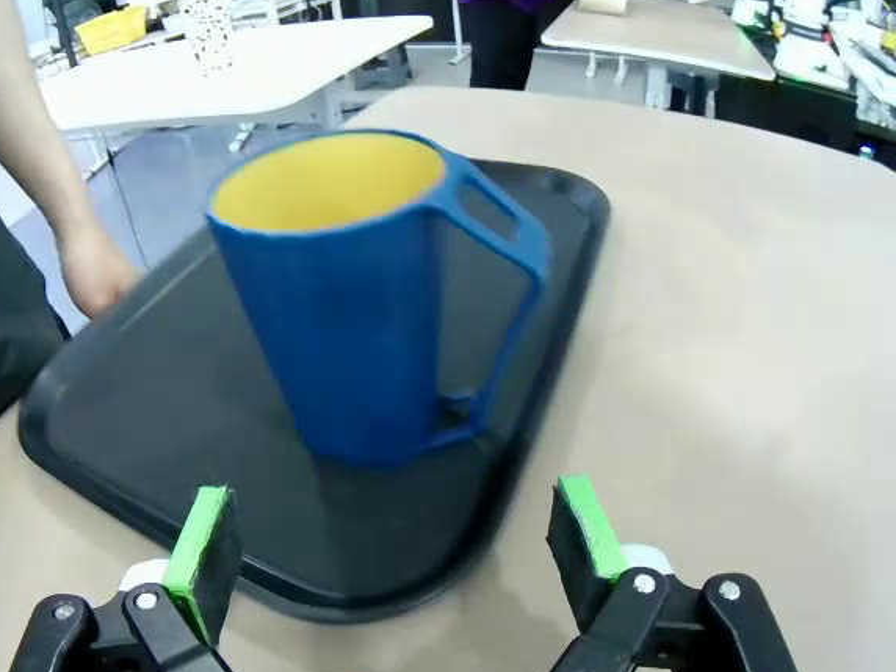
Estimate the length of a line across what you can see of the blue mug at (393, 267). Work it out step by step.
True size ≈ 13.1 cm
Edge pixels: (337, 132), (465, 437)
Size in pixels = √((465 - 337)² + (437 - 132)²) = 331 px
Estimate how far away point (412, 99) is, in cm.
59.4
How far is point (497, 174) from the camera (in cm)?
40.5
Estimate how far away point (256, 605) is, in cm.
18.9
